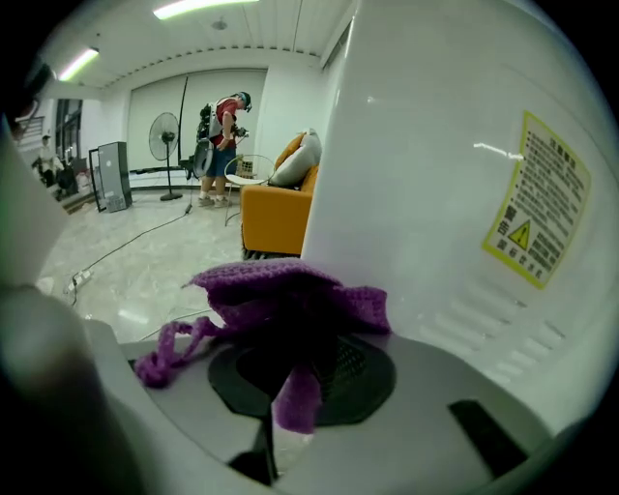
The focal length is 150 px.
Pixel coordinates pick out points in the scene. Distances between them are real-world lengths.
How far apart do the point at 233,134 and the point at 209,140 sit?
0.979ft

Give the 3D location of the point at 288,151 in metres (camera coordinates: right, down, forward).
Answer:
(-0.246, -1.077, 1.472)

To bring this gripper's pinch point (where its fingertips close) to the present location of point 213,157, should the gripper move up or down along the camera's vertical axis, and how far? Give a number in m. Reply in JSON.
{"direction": "up", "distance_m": 1.150}

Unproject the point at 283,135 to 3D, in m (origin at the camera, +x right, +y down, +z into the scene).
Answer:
(-0.501, -2.091, 2.345)

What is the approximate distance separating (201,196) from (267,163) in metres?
1.426

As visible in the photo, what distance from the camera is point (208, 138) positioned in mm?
1269

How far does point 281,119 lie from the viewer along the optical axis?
2.186 metres

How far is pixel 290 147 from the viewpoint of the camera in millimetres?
1459

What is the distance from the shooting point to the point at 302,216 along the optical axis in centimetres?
85.9

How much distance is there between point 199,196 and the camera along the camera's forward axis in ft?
5.821

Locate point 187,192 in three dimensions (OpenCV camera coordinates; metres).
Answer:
(-2.443, -1.053, 2.275)

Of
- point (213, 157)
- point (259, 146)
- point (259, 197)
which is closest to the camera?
point (259, 197)

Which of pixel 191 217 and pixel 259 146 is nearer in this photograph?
pixel 191 217

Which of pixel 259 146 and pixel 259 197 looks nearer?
pixel 259 197

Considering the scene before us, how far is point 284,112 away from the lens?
6.976 ft

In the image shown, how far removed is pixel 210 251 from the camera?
1057mm

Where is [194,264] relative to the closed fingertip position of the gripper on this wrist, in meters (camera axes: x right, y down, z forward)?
(-0.846, 0.085, 0.797)

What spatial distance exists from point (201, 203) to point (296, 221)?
1846mm

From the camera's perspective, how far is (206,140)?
4.086 feet

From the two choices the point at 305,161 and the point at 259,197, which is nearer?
the point at 259,197

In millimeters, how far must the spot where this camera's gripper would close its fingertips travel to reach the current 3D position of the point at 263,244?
866

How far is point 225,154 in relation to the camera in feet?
4.734

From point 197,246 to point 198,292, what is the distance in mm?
543

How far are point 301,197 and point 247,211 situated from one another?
1.040 ft

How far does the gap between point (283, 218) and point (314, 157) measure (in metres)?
1.119

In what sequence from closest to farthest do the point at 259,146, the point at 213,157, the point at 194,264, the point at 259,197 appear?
1. the point at 259,197
2. the point at 194,264
3. the point at 213,157
4. the point at 259,146
